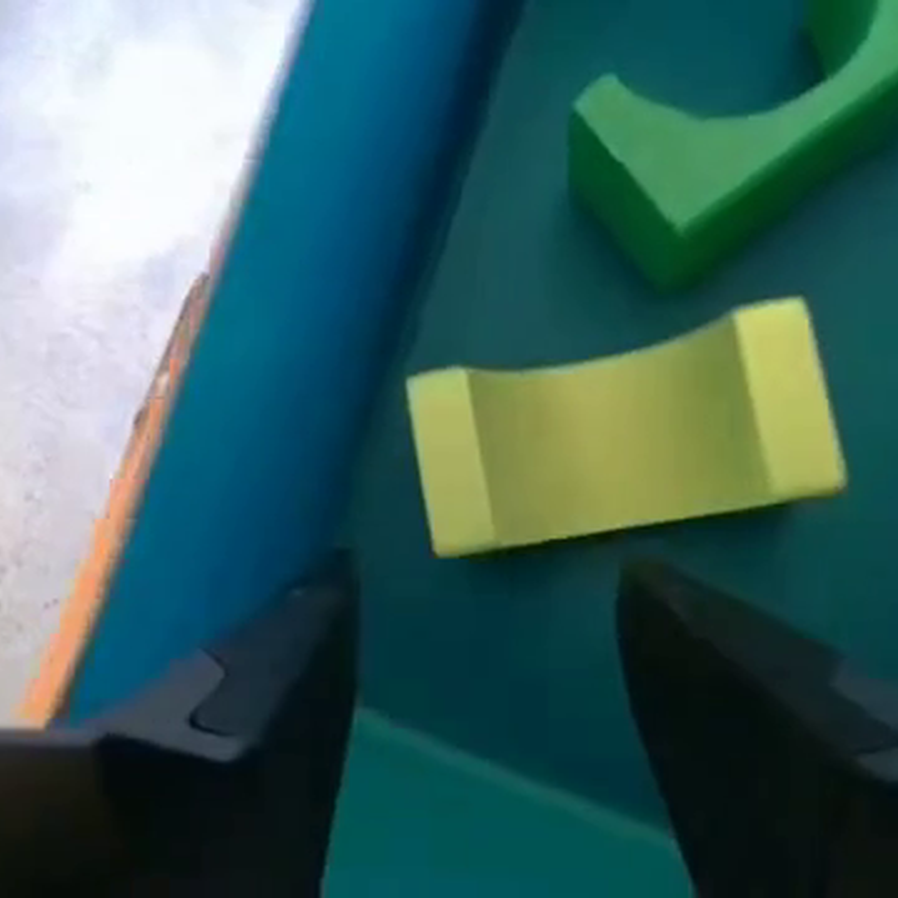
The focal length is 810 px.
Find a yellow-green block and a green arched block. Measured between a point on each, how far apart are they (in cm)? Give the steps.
Yellow-green block: pixel (627, 460), depth: about 12.6 cm
Green arched block: pixel (764, 138), depth: about 11.9 cm
Gap across the image: about 5.1 cm
Depth gap = 12.6 - 11.9 = 0.7 cm
Total distance = sqrt(gap across the image^2 + depth gap^2) = sqrt(5.1^2 + 0.7^2) = 5.1 cm
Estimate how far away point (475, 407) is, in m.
0.124
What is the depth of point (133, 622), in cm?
9.6
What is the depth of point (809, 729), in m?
0.063
